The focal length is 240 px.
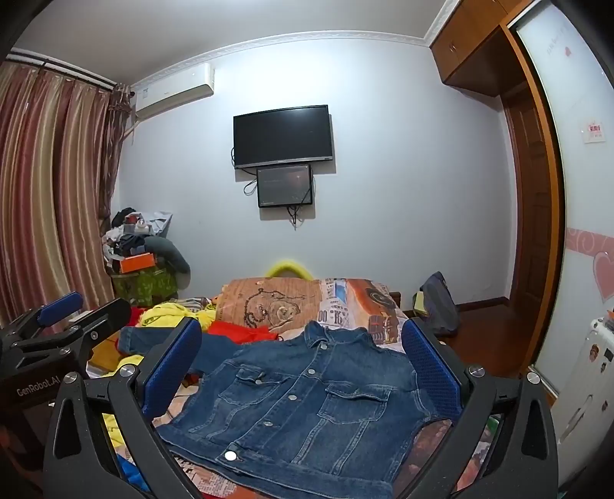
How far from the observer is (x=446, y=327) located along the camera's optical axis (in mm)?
1406

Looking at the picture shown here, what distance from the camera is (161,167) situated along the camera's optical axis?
1.78 m

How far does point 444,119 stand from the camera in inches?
57.57

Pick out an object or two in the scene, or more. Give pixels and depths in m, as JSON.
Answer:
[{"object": "small screen", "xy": [285, 185], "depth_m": 1.628}]

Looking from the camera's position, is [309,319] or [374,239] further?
[374,239]

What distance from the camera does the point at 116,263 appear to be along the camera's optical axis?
4.660 feet

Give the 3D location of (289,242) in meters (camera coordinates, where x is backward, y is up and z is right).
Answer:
(-1.782, 0.096, -0.070)

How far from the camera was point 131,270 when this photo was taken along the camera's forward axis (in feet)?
4.55

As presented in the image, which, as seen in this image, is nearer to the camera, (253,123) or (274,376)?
(274,376)

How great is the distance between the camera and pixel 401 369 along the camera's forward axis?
0.47m

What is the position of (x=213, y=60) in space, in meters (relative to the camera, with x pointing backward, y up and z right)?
(-1.534, 1.811, -0.796)

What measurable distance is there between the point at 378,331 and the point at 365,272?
3.438ft

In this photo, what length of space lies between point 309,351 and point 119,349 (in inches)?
24.85

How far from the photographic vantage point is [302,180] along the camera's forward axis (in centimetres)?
160.9

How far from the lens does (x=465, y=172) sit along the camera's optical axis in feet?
5.01

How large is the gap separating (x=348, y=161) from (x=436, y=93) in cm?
109.3

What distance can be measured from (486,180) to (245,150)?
2.05 m

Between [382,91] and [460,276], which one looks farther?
[460,276]
